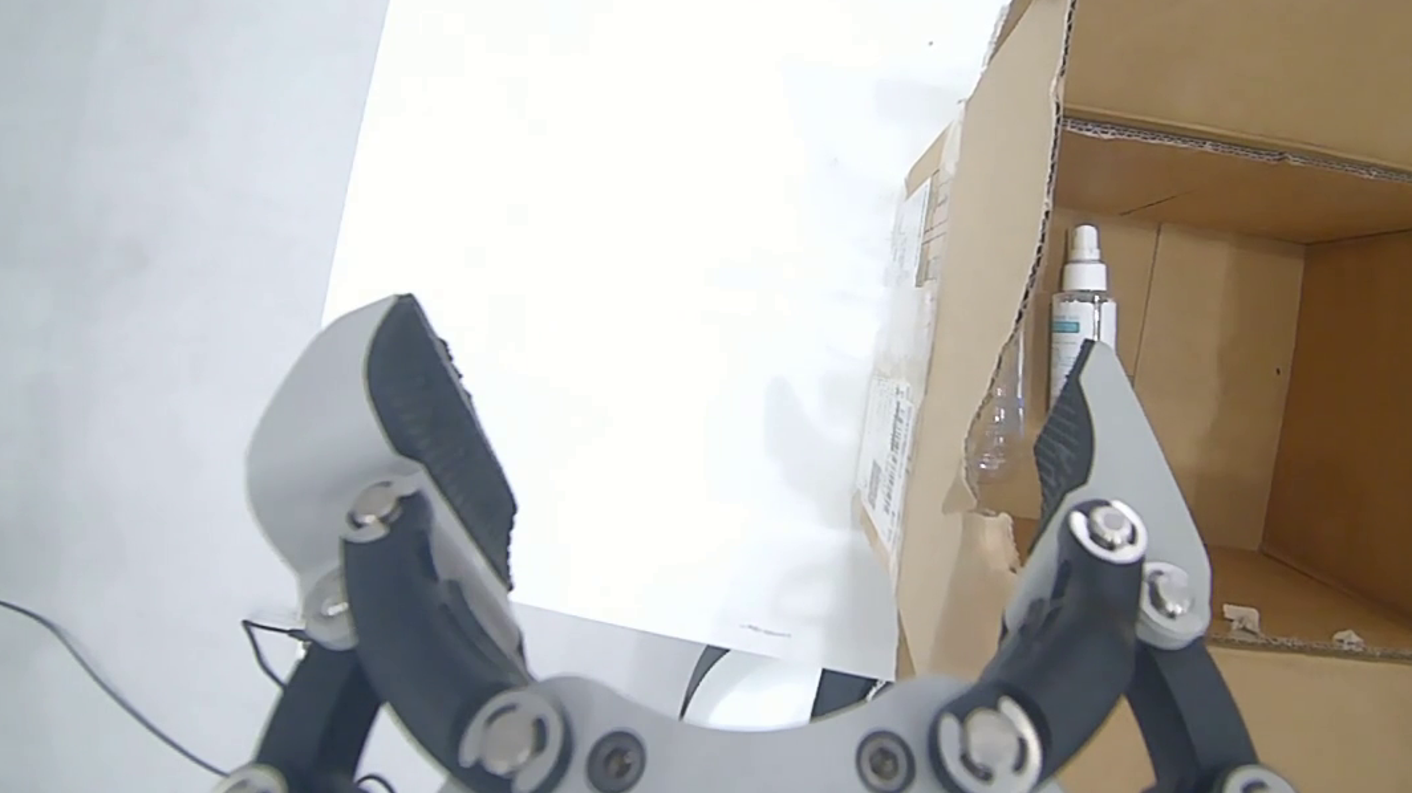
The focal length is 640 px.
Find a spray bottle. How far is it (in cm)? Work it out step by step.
Pixel: (1080, 312)
Edges: (1051, 314), (1116, 316)
Span in pixels = √((1116 - 1051)² + (316 - 314)²) = 65 px
True span ≈ 4.0 cm
Distance = focal length · true span / span in pixels = 640 · 4.0 / 65 = 39.4 cm
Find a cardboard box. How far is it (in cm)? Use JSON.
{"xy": [1329, 98], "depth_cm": 26.5}
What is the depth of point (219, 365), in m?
1.072
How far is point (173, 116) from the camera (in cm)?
107.7
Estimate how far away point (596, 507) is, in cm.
45.0
